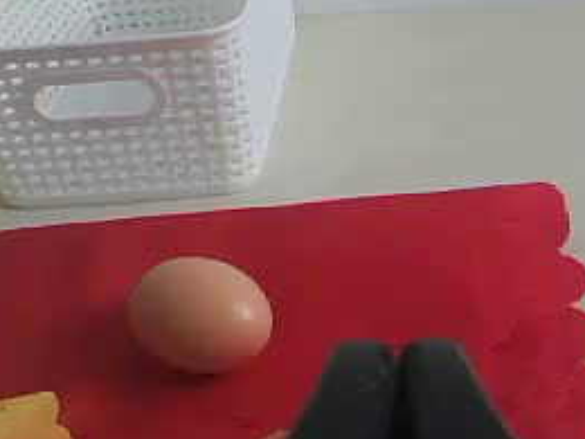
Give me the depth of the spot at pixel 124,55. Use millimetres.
492 millimetres.
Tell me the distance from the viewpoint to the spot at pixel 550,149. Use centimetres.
52.6 centimetres.
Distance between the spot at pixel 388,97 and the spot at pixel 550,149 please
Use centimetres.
10.3 centimetres.
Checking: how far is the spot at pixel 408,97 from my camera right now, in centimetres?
58.9 centimetres.
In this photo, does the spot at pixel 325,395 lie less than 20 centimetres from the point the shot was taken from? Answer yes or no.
Yes.
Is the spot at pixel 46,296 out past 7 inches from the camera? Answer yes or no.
Yes.
